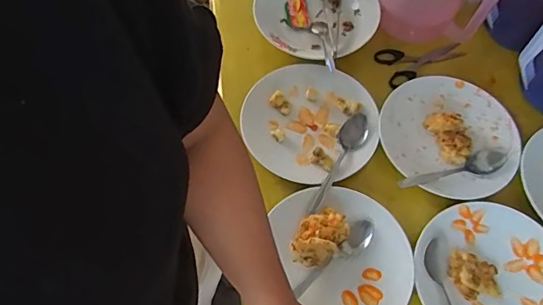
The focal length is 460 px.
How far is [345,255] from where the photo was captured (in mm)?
604

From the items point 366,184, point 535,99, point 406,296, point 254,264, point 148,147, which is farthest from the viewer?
point 535,99

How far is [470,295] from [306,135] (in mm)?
308

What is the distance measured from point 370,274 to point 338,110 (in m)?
0.247

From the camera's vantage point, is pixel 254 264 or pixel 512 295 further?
pixel 512 295

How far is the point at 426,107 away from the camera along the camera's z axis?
72.1 cm

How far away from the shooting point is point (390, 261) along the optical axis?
1.989ft

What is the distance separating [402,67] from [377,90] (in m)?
0.060

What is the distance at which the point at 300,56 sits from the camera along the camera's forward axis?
0.741 m

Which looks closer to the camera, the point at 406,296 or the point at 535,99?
the point at 406,296

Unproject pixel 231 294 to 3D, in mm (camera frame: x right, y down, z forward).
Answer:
(-123, 440, 1400)

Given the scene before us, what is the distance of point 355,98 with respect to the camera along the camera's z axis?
705 millimetres

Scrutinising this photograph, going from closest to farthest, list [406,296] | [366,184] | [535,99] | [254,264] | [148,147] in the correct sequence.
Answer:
[148,147] < [254,264] < [406,296] < [366,184] < [535,99]

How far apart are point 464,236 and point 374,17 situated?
380 mm

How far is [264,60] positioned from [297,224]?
30.2cm

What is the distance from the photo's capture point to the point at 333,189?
2.096 feet

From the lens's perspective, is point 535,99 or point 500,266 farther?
point 535,99

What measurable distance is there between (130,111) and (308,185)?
1.253 feet

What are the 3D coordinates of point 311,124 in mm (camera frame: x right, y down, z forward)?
(60, -42, 703)

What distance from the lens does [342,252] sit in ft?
1.983

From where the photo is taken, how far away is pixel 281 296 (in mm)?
461

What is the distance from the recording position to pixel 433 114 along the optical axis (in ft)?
2.297

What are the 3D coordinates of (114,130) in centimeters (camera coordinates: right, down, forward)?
(-10.4, -1.4, 30.3)
